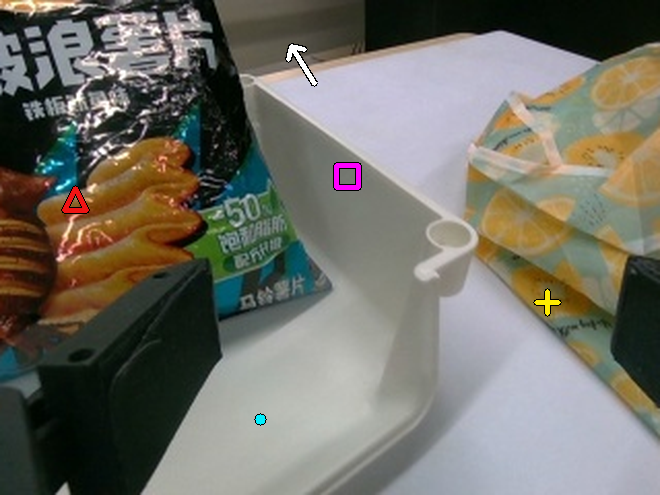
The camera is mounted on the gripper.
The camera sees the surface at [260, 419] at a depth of 20.0 centimetres.
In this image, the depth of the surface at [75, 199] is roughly 18.6 centimetres.
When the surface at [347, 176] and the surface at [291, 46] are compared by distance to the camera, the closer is the surface at [347, 176].
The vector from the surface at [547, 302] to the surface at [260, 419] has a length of 15.9 centimetres.
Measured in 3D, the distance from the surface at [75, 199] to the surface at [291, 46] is 180.3 centimetres.
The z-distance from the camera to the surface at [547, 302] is 23.3 centimetres.
